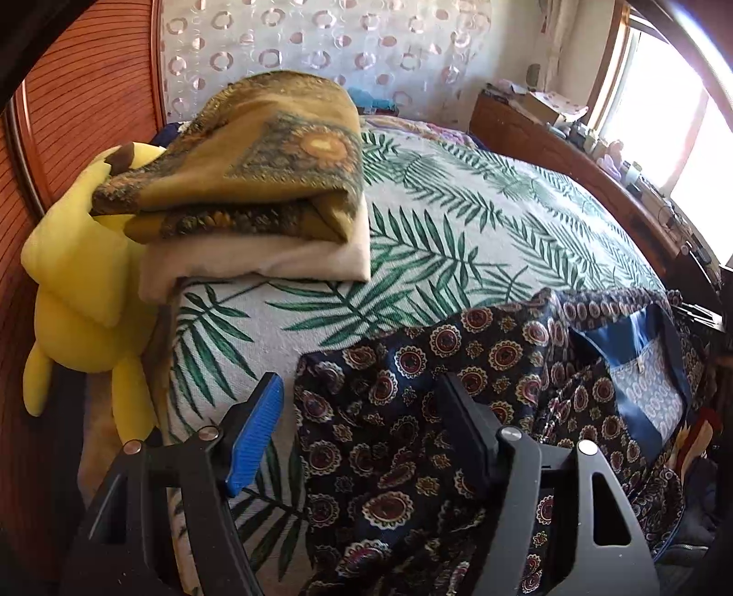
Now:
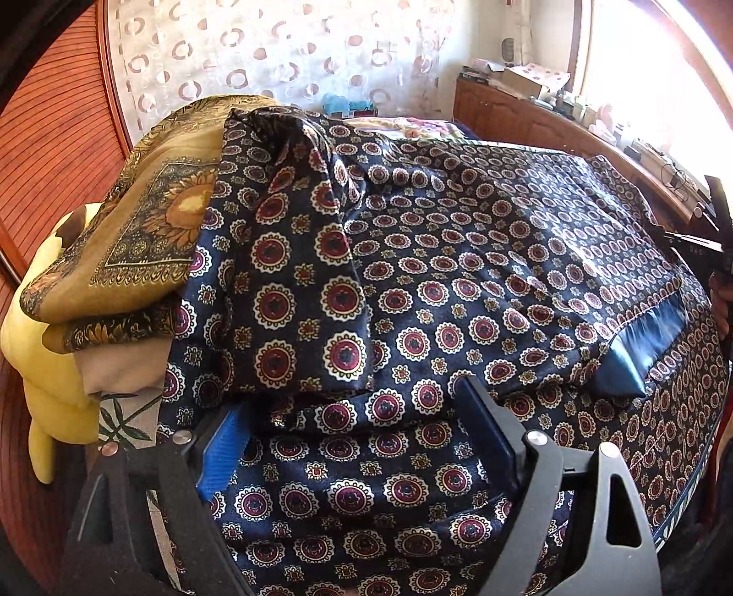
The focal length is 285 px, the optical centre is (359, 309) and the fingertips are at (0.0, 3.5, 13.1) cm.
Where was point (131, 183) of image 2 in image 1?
[220, 120]
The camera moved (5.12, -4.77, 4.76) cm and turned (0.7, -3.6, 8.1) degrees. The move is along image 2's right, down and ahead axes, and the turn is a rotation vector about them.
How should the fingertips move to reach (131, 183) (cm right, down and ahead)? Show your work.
Same point in image 1: (220, 120)
Lens distortion: too large to triangulate
Estimated depth ≈ 15.5 cm
Right of the camera ≈ -18.1 cm
Down from the camera ≈ -10.0 cm
From the fingertips = (right, down, depth) − fingertips = (-18.1, -10.0, 15.5) − (0.0, 3.5, 13.1) = (-18.1, -13.5, 2.4) cm
Between the fingers? no
